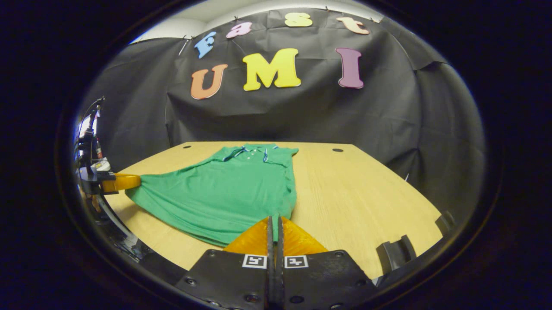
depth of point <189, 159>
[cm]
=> Around 51.6 centimetres.
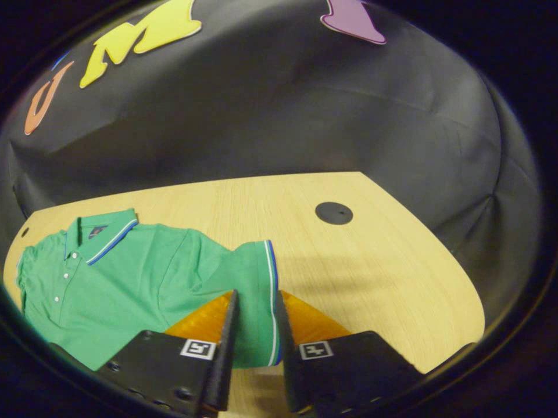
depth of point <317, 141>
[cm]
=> Around 32.5 centimetres.
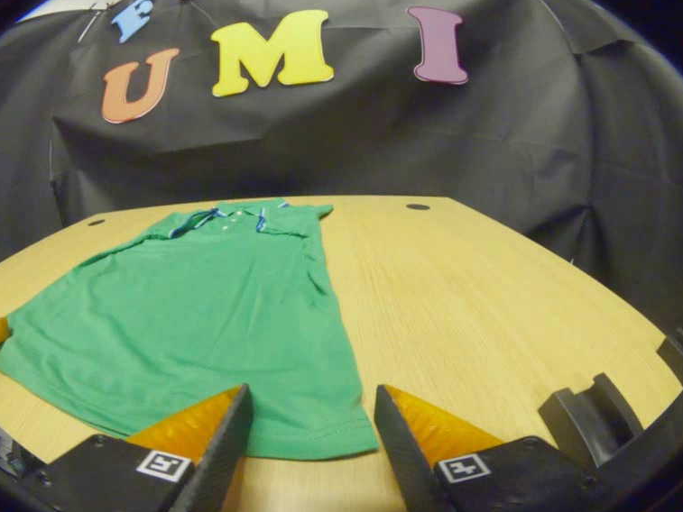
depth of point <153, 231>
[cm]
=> Around 43.8 centimetres.
